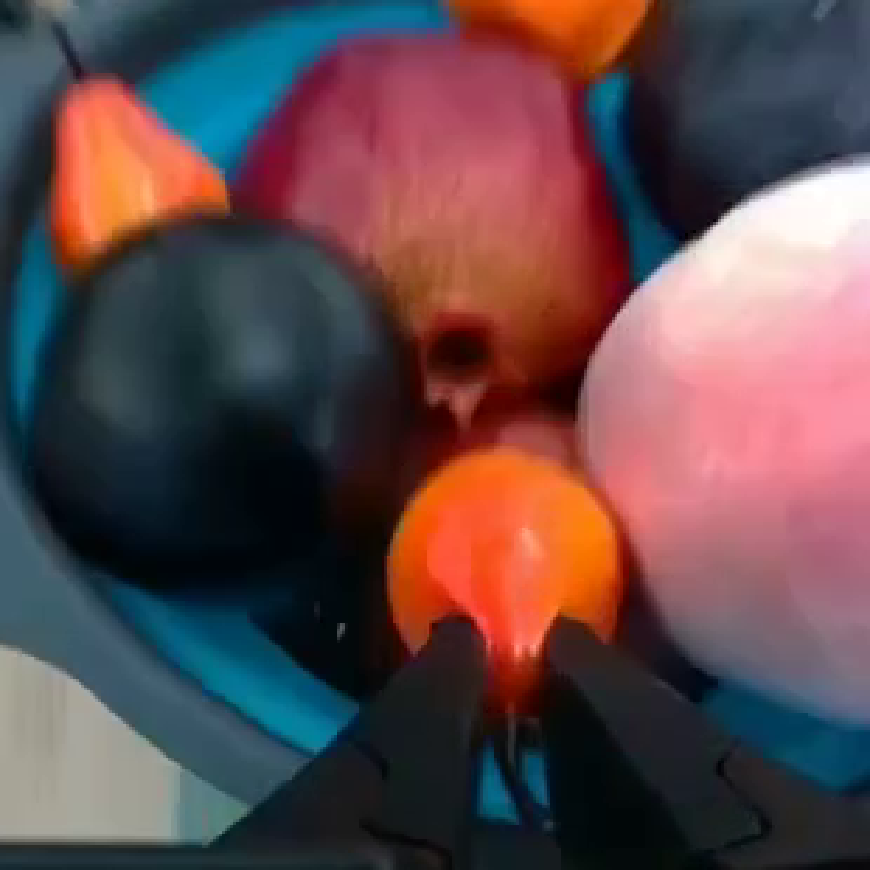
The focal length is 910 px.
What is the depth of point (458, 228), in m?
0.141
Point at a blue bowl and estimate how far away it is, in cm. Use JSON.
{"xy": [206, 96], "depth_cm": 16.7}
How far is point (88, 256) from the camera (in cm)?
12.8
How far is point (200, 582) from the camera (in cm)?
12.6
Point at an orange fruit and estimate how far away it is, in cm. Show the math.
Pixel: (503, 551)
Endpoints: (403, 516), (615, 619)
Size in pixels = √((615 − 403)² + (619 − 516)²) = 236 px
True size ≈ 3.1 cm
Distance from the camera = focal length × true size / size in pixels = 910 × 3.1 / 236 = 12.0 cm
